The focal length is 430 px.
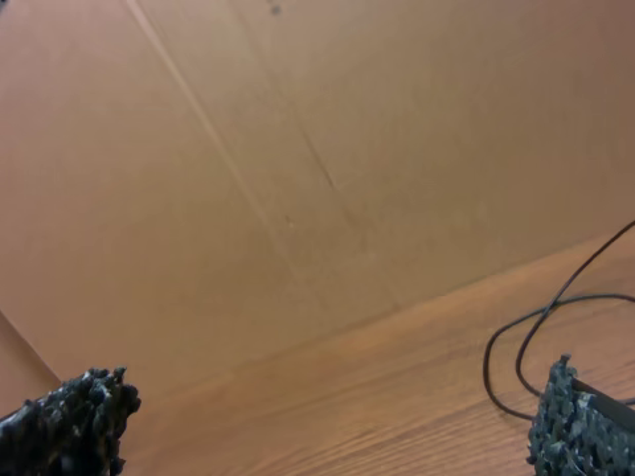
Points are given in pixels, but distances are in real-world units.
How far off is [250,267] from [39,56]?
19.72 inches

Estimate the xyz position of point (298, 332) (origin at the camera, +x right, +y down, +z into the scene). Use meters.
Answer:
(-0.035, 0.181, 0.823)

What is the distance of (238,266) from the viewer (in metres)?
0.797

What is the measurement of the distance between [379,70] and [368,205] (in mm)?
207

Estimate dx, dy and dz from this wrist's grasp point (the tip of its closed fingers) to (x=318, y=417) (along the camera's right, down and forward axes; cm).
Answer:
(-0.2, 22.3, 52.2)

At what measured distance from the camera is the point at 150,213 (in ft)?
2.616

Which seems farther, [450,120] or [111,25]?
[111,25]

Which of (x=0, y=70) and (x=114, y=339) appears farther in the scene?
(x=114, y=339)

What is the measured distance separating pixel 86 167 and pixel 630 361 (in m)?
0.864

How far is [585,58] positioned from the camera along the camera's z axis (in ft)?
1.827

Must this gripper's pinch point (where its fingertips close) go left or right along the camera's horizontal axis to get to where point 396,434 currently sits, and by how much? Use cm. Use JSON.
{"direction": "right", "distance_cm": 9.1}

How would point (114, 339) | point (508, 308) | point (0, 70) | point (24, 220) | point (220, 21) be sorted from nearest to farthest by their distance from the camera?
point (508, 308) < point (220, 21) < point (0, 70) < point (24, 220) < point (114, 339)

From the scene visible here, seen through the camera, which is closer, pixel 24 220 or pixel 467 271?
pixel 467 271

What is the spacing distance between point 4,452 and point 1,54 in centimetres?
90.7

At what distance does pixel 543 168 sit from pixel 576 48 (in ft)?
0.541

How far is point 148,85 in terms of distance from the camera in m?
0.705

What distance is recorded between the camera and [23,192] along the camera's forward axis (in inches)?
33.35

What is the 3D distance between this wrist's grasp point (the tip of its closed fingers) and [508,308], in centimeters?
57.5

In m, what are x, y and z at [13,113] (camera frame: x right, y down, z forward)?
(-0.543, -0.224, 0.784)

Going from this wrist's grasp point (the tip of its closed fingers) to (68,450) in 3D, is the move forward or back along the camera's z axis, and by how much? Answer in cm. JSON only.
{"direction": "back", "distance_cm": 1.7}

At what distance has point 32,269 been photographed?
36.07 inches

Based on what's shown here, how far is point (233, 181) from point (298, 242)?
0.151m

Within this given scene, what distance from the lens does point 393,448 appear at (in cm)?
49.4

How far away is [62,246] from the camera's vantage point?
0.873m

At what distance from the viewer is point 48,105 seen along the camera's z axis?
0.761 m

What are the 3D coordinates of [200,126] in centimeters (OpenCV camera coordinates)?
(-19.1, -18.4, 71.2)

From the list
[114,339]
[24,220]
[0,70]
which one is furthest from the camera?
[114,339]
